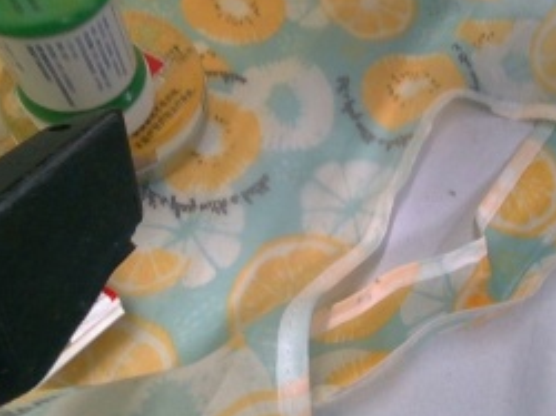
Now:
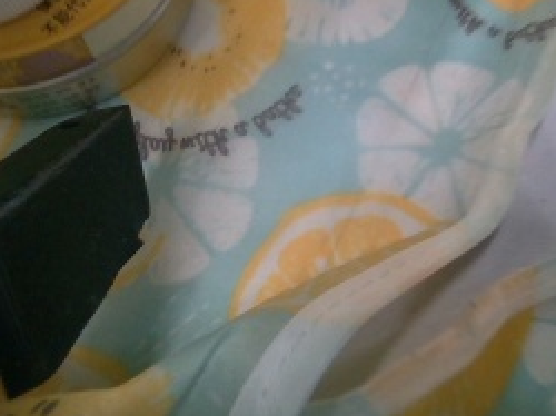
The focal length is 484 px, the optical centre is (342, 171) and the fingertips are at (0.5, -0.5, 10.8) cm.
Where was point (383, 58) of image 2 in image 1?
[316, 159]
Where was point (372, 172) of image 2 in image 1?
[309, 223]
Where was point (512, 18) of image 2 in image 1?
[390, 134]
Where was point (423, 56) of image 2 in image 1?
[339, 157]
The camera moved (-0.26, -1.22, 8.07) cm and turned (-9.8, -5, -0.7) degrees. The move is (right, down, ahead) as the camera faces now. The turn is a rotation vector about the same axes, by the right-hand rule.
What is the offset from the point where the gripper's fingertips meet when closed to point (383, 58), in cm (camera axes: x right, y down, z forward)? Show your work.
Same point in image 1: (316, 159)
Lens distortion: small
Without the rotation = (316, 159) rotated by (9.8, 5, 0.7) degrees = (359, 75)
Shift in x = 359 - 383 = -24 px
Pixels from centre = 359 - 342 = 17 px
Depth = (focal length * move right - pixels from centre * move ahead) / shift = (484 * (-0.26) - 17 * 8.07) / (-24) = (-125.84 - 137.19) / (-24) = -263.03 / (-24) = 11.0 cm
Right of the camera = (x - centre x) * depth / focal length = (383 - 342) * 11.0 / 484 = 0.9 cm
Down from the camera = (y - centre y) * depth / focal length = (58 - 171) * 11.0 / 484 = -2.6 cm
Offset = (right, down, depth) - fingertips = (0.9, -2.6, 11.0) - (0.5, -0.5, 10.8) = (0.4, -2.1, 0.2) cm
Between the fingers? no
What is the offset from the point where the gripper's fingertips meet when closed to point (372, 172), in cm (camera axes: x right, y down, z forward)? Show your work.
Same point in image 1: (309, 223)
Lens distortion: small
Without the rotation = (309, 223) rotated by (9.8, 5, 0.7) degrees = (351, 140)
Shift in y = 140 - 172 = -32 px
Pixels from centre = 140 - 171 = -31 px
Depth = (focal length * move down - pixels from centre * move ahead) / shift = (484 * (-1.22) - (-31) * 8.07) / (-32) = (-590.48 - (-250.17)) / (-32) = -340.31 / (-32) = 10.6 cm
Right of the camera = (x - centre x) * depth / focal length = (372 - 342) * 10.6 / 484 = 0.7 cm
Down from the camera = (y - centre y) * depth / focal length = (172 - 171) * 10.6 / 484 = 0.0 cm
Offset = (right, down, depth) - fingertips = (0.7, 0.0, 10.6) - (0.5, -0.5, 10.8) = (0.2, 0.5, -0.2) cm
Between the fingers? yes
